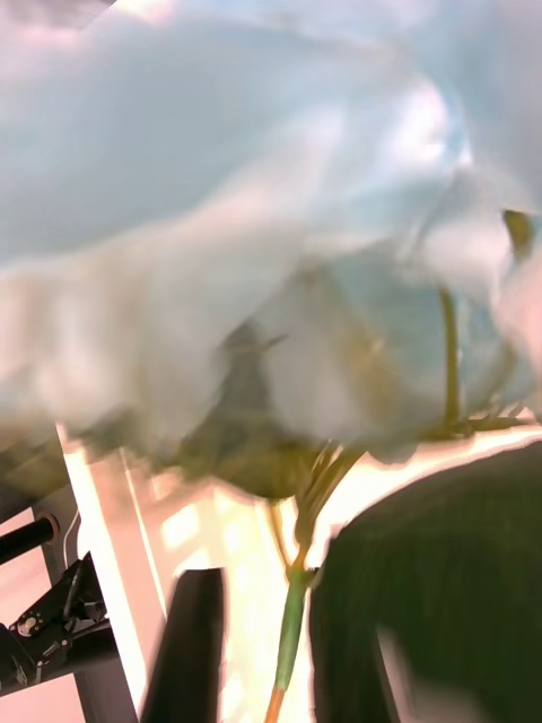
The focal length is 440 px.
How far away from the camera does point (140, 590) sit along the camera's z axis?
0.203 metres

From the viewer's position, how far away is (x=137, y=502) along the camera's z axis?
20.8 centimetres

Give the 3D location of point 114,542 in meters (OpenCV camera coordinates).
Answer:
(-0.069, 0.081, 0.197)

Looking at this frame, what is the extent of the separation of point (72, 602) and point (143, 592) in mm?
253

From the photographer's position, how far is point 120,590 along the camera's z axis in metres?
0.199

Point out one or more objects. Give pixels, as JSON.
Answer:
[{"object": "blue flower", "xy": [227, 227]}]

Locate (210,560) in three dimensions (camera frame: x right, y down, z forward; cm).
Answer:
(-3.1, 10.8, 23.9)

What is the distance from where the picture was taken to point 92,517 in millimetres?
197

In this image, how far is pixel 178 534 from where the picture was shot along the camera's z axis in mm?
224

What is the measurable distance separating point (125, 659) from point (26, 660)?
0.236 m

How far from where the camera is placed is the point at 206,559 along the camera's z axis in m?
0.236

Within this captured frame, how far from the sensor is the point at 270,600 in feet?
0.909

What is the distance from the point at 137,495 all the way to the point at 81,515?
0.99 inches

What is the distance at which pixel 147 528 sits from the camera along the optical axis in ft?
0.685

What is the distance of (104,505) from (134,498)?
1.5 cm
